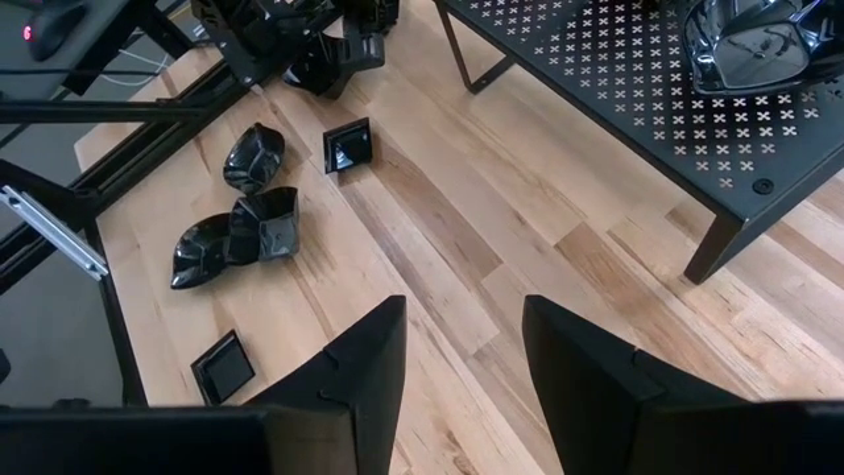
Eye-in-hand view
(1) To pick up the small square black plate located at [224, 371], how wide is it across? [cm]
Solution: Just about 5.9 cm.
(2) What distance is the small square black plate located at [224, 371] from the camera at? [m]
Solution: Close to 0.452 m.
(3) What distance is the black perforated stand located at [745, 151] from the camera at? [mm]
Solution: Maybe 249 mm.
